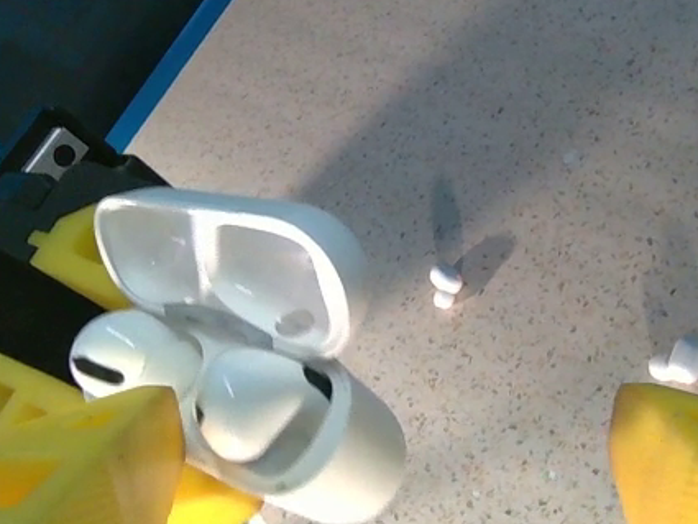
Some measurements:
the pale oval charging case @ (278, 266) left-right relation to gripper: left
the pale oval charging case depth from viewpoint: 0.094 m
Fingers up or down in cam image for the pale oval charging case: up
